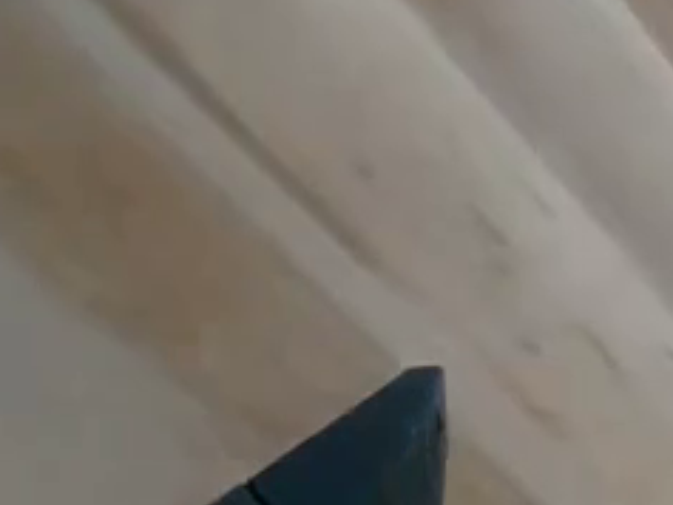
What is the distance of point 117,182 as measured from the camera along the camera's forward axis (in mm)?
192

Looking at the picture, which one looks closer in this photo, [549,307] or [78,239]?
[78,239]

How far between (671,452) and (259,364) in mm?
111

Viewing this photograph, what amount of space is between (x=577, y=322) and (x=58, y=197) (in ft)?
0.385

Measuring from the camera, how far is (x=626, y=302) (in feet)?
0.737

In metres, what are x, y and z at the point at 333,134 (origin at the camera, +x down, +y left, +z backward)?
(-0.025, 0.000, -0.202)

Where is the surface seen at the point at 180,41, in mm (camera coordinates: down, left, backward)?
(-42, 29, -193)

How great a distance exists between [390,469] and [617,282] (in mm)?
156

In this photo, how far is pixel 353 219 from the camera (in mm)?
205

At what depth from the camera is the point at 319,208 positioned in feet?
0.664

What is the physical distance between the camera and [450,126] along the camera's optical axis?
0.685 ft

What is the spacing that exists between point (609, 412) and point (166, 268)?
112 mm

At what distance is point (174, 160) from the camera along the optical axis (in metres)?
0.195

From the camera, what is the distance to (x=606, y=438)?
0.742 feet

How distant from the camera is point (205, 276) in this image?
19.8 cm

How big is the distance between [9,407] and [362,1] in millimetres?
106

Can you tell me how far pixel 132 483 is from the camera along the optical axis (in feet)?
0.646

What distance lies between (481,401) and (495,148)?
59 millimetres

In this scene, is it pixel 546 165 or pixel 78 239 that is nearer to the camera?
pixel 78 239

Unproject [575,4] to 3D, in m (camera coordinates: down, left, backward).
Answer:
(-0.060, -0.057, -0.215)
